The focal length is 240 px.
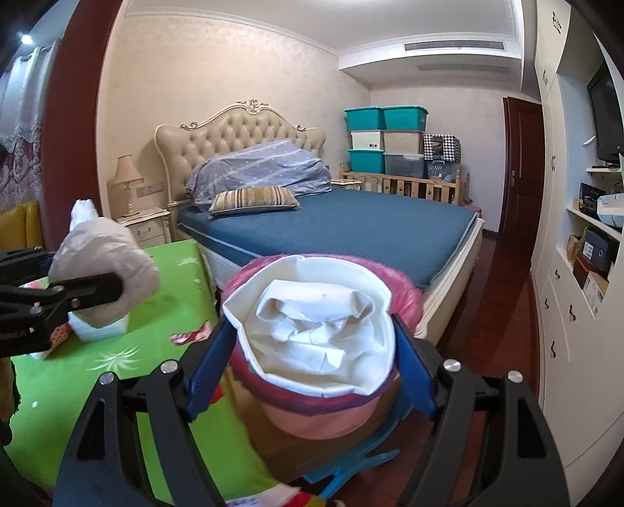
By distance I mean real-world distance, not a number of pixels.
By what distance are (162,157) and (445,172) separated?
3075 mm

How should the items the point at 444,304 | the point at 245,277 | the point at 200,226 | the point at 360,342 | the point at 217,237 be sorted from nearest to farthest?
the point at 360,342
the point at 245,277
the point at 444,304
the point at 217,237
the point at 200,226

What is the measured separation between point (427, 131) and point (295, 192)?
9.117 feet

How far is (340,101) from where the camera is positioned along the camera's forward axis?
3.12m

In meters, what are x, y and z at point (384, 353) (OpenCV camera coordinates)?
(0.030, 0.040, 0.090)

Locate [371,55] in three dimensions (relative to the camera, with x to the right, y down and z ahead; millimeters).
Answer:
(881, -2941, 2502)

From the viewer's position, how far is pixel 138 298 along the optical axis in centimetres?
12.7

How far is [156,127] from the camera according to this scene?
59.82 inches

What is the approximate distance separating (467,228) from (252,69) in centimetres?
265.0

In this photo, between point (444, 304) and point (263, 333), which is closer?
point (263, 333)

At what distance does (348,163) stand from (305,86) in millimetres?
1366

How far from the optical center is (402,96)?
10.584 feet

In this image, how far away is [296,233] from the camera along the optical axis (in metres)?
1.03

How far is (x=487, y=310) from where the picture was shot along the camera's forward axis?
54.79 inches

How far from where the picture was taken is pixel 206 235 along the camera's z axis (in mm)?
1413

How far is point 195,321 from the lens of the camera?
0.27 m

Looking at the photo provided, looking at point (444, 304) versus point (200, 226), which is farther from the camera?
point (200, 226)

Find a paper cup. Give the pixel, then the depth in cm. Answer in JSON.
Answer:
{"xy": [308, 312], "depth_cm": 10.0}
